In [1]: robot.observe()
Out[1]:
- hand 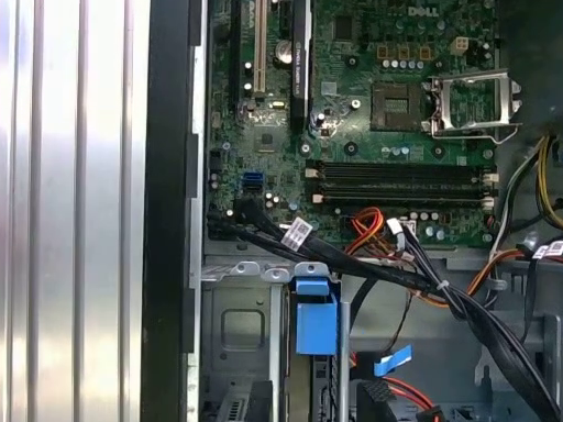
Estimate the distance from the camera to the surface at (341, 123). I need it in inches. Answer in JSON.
{"answer_in": 14.8}
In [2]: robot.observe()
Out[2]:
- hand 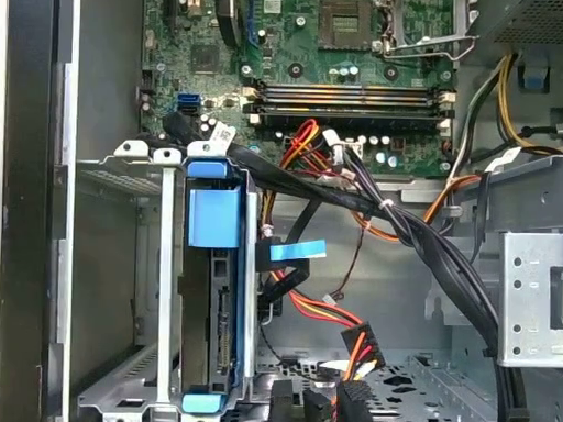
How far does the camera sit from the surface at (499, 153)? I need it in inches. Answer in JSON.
{"answer_in": 13.8}
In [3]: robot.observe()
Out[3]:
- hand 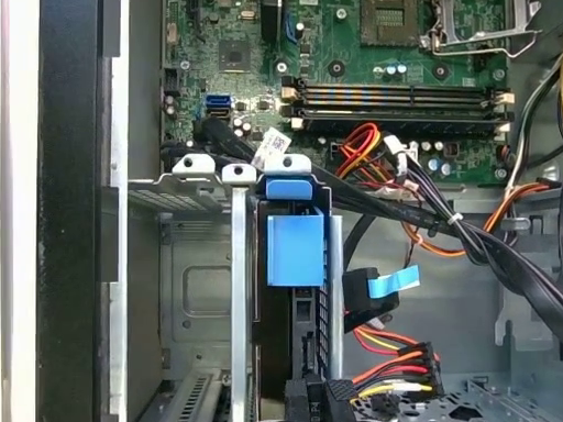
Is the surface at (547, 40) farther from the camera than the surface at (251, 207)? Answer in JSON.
{"answer": true}
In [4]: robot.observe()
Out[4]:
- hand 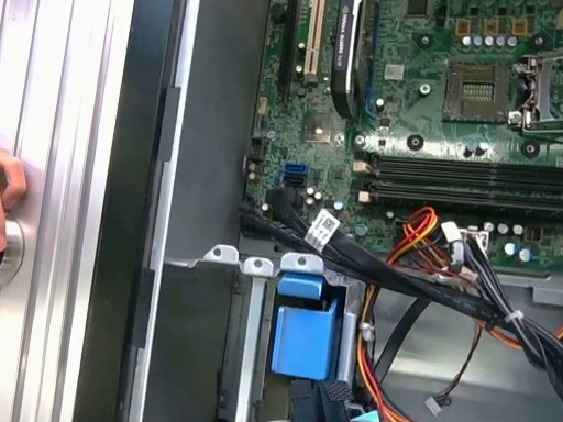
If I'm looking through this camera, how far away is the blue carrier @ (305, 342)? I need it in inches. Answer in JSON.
{"answer_in": 6.6}
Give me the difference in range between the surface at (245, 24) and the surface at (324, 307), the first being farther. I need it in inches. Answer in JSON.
{"answer_in": 5.1}
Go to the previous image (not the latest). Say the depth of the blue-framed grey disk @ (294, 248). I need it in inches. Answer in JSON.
{"answer_in": 6.3}
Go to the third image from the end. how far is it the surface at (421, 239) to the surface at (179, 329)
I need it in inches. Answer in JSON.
{"answer_in": 6.1}
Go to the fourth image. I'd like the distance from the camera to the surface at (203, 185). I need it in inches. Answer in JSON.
{"answer_in": 9.8}
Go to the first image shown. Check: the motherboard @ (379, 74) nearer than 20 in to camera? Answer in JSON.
{"answer": true}
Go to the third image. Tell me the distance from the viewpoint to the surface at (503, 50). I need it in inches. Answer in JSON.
{"answer_in": 11.8}
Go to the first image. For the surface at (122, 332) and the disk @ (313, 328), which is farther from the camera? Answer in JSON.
{"answer": "surface at (122, 332)"}
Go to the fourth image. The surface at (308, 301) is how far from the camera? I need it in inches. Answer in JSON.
{"answer_in": 6.9}
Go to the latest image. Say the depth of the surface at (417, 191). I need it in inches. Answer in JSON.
{"answer_in": 11.6}
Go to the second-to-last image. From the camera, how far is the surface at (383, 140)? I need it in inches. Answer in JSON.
{"answer_in": 9.8}
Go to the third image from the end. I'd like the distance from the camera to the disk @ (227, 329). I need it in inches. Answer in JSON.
{"answer_in": 7.9}
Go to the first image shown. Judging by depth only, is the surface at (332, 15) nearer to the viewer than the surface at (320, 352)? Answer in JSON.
{"answer": false}
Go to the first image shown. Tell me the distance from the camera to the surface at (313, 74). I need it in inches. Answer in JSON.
{"answer_in": 14.8}
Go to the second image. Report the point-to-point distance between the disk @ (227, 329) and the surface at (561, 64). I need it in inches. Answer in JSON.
{"answer_in": 13.5}
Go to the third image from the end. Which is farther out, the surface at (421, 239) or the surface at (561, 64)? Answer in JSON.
{"answer": "surface at (561, 64)"}
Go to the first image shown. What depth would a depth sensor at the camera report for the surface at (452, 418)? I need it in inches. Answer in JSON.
{"answer_in": 14.3}
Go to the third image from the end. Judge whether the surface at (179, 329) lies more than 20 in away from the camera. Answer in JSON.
{"answer": false}
